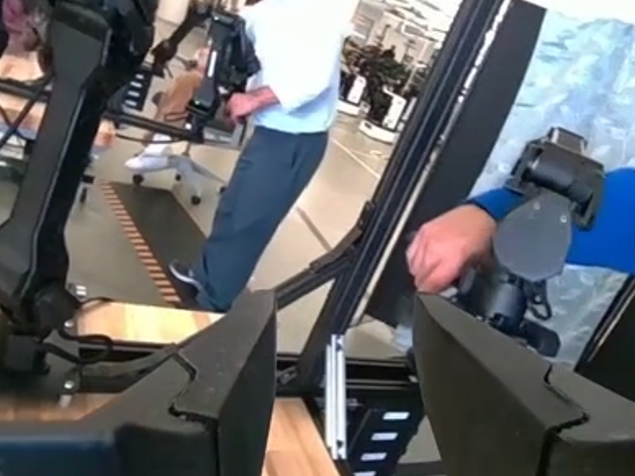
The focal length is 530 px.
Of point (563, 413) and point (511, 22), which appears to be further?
point (511, 22)

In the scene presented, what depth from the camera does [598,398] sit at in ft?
0.218

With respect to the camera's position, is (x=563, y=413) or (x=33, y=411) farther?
(x=33, y=411)

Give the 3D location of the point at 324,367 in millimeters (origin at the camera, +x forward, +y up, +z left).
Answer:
(750, -182, -10)

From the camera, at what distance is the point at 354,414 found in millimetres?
842

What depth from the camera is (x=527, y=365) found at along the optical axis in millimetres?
75

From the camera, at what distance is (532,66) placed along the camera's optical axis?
2.483 meters

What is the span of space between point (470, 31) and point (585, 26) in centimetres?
214.0

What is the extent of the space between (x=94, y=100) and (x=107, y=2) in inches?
3.47

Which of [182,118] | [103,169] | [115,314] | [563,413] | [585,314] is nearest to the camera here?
[563,413]

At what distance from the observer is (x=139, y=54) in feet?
1.574

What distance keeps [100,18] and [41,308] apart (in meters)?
0.294

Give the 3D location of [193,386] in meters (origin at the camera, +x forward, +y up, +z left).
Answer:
(0.066, -0.019, 0.015)

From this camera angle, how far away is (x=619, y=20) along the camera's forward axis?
222.5cm

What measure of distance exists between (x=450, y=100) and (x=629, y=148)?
6.431 ft

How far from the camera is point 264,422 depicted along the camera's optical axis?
9.0cm

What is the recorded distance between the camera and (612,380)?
7.236 feet

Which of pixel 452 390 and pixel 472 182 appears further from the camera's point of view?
pixel 472 182

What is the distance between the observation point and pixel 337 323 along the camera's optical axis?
721 millimetres

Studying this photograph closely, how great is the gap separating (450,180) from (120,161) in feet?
7.637

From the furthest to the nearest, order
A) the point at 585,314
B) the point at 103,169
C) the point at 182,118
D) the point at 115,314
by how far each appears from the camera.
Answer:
1. the point at 103,169
2. the point at 585,314
3. the point at 182,118
4. the point at 115,314

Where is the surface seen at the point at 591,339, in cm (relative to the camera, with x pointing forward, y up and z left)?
(232.3, -44.2, -119.4)

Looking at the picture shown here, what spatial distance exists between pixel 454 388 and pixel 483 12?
57.7cm
